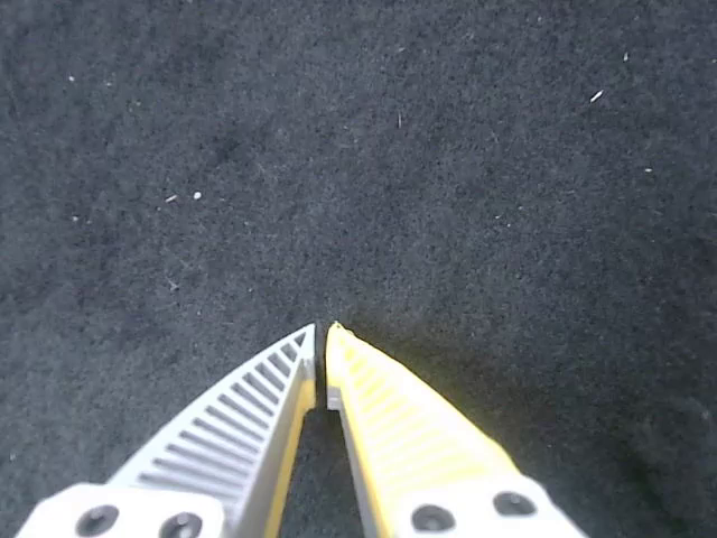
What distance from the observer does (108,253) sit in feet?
0.456

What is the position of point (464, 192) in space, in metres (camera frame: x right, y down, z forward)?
(0.032, -0.019, 0.138)

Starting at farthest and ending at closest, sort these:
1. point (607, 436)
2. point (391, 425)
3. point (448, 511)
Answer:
1. point (607, 436)
2. point (391, 425)
3. point (448, 511)

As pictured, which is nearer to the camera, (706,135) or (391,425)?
(391,425)

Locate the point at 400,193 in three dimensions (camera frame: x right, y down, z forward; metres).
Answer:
(0.015, -0.019, 0.138)

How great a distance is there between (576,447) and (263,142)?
114 mm

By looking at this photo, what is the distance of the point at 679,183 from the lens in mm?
137

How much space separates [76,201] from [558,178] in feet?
0.432

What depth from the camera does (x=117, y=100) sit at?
145 mm

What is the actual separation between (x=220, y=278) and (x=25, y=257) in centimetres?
5.4

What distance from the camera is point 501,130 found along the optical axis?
140 millimetres

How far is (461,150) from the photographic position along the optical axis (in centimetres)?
13.9

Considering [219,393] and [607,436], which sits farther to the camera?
[607,436]

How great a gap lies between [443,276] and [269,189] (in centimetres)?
5.3

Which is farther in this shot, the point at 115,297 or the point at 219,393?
the point at 115,297

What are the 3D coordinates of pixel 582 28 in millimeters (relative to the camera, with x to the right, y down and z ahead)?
(66, -65, 143)

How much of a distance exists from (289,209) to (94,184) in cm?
5.5

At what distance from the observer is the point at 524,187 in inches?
5.42

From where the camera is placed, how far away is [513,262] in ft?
0.443

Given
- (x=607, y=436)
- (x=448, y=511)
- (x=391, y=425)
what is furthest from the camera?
(x=607, y=436)

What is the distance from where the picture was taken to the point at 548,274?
0.134m

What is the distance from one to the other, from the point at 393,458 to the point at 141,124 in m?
0.112

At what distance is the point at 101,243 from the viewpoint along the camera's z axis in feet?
0.457
